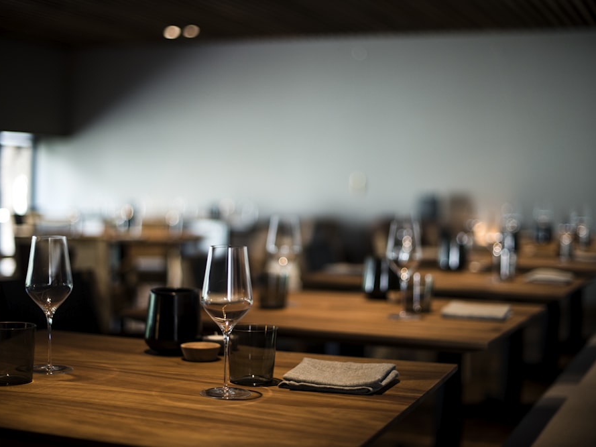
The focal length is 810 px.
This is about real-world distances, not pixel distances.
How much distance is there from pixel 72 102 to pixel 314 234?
4063 mm

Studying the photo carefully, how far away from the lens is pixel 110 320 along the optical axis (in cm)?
664

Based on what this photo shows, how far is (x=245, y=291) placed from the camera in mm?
1572

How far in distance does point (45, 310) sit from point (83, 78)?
1020 cm

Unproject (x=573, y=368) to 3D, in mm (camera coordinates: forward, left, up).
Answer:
(3463, -1181, -620)

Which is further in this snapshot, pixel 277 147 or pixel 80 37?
pixel 277 147

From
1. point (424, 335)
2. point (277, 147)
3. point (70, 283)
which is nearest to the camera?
point (70, 283)

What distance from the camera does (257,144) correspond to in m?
10.5

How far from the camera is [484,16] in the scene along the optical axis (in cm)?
812

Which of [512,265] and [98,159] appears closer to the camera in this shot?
[512,265]

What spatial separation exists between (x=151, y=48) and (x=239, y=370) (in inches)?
392

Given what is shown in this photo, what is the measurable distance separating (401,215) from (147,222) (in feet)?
9.93

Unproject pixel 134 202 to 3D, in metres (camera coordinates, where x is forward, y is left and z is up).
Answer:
(11.04, 2.23, 0.29)

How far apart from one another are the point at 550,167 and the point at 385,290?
6712mm

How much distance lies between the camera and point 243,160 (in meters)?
10.6

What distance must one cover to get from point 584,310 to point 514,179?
1.68m

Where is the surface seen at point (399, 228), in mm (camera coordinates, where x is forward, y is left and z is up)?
(2740, -345, -18)

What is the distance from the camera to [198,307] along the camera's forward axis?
208cm

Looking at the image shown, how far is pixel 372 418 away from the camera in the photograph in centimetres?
139

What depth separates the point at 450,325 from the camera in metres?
2.53

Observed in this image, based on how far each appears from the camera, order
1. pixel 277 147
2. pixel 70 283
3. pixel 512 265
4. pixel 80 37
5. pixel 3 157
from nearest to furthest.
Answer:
pixel 70 283 → pixel 3 157 → pixel 512 265 → pixel 80 37 → pixel 277 147

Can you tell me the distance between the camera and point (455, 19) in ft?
27.6

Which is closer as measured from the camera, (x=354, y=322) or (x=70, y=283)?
(x=70, y=283)
